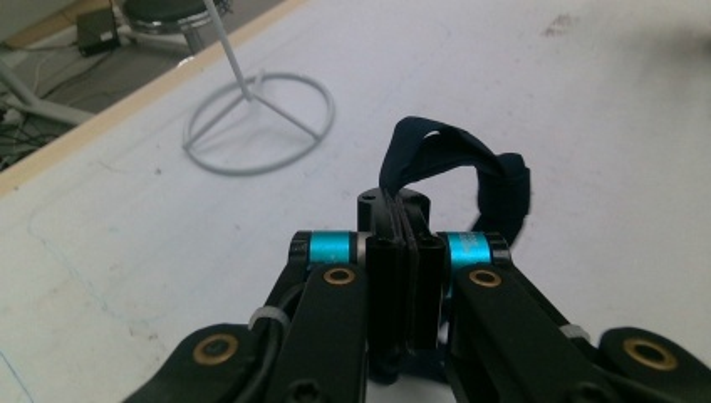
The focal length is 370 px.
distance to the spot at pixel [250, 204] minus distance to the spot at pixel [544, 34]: -103 millimeters
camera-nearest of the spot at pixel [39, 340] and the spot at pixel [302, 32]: the spot at pixel [39, 340]
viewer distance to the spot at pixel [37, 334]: 225 millimeters
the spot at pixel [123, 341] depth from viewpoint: 218 millimeters
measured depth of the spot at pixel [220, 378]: 51 millimeters
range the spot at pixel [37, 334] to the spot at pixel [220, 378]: 257 millimeters
